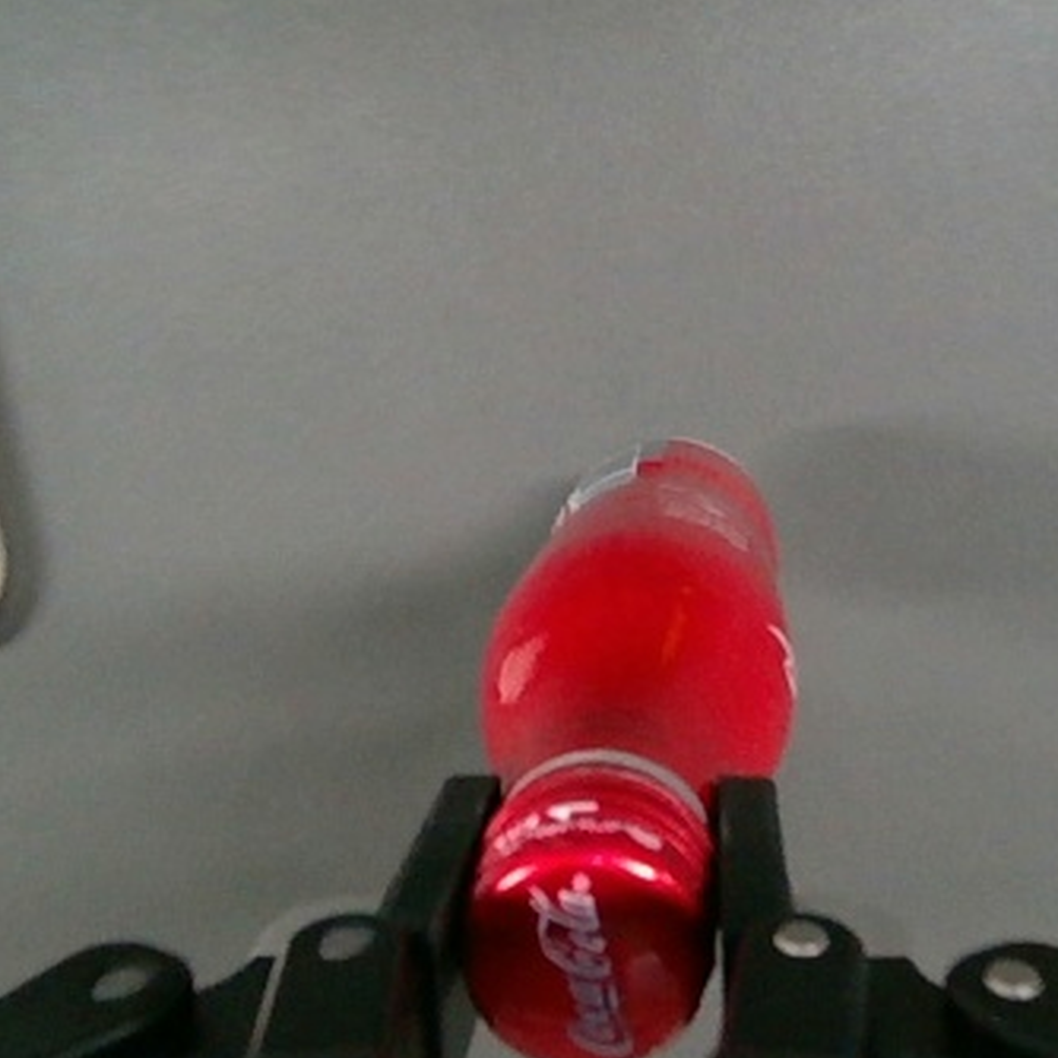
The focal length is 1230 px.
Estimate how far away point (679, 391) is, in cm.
36.8
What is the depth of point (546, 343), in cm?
36.7
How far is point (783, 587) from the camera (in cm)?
37.7
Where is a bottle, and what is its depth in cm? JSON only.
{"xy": [641, 654], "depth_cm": 15.8}
